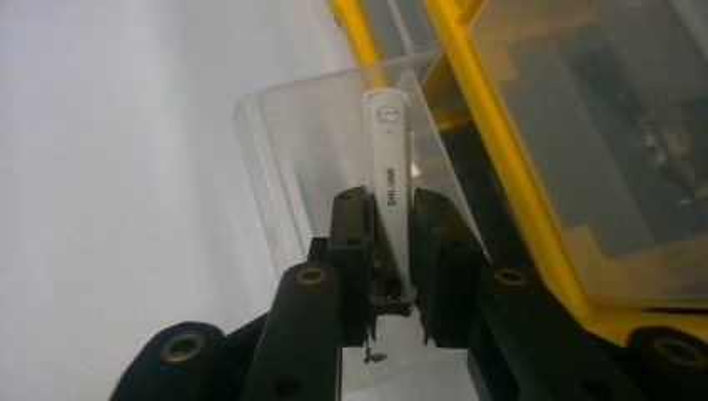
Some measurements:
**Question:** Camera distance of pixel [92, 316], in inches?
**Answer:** 8.1 in

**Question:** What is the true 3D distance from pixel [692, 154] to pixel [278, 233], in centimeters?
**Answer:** 12.2 cm

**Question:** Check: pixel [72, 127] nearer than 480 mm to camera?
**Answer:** yes

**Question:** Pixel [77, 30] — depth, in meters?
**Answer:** 0.251 m

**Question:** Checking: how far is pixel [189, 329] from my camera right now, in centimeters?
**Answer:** 6.1 cm

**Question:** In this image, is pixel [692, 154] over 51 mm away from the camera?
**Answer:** yes

